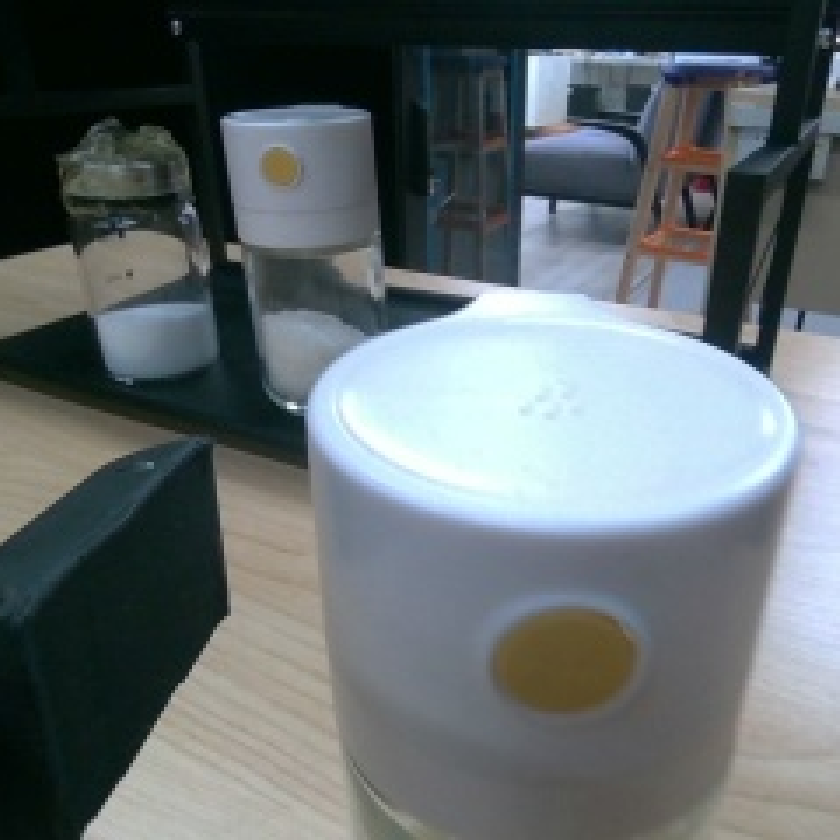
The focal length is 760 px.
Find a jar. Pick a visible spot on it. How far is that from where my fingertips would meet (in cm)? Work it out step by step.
Where the fingertips would meet: at (555, 463), depth ≈ 11.2 cm
Jar: at (124, 173), depth ≈ 33.7 cm
Ahead = object depth − fingertip depth = 33.7 − 11.2 = 22.5 cm
Right of the fingertips ≈ -17.4 cm
Down from the fingertips ≈ -11.6 cm
Distance = √(ahead² + right² + down²) = √(22.5² + (-17.4)² + (-11.6)²) = 30.7 cm
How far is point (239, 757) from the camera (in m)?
0.198
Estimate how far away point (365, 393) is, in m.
0.092
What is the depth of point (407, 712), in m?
0.085
